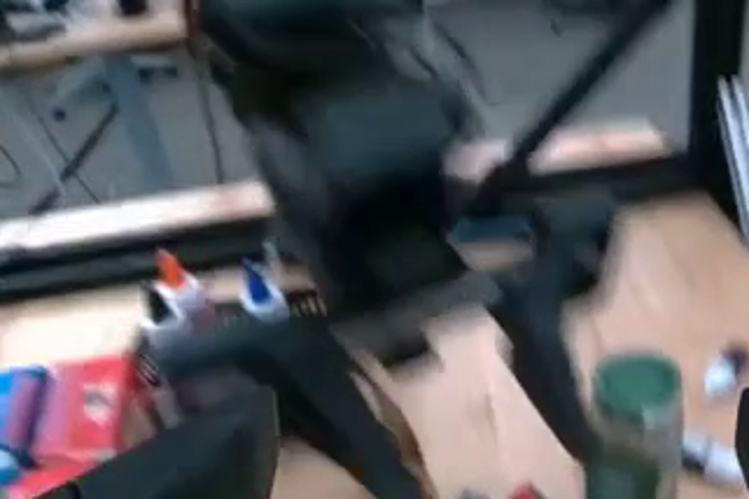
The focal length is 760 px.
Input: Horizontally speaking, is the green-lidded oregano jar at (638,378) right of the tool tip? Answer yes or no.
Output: yes
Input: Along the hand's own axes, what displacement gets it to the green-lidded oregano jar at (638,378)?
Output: 86 mm to the right, then 114 mm down, then 248 mm forward
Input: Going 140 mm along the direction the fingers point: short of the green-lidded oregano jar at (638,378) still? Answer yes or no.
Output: yes
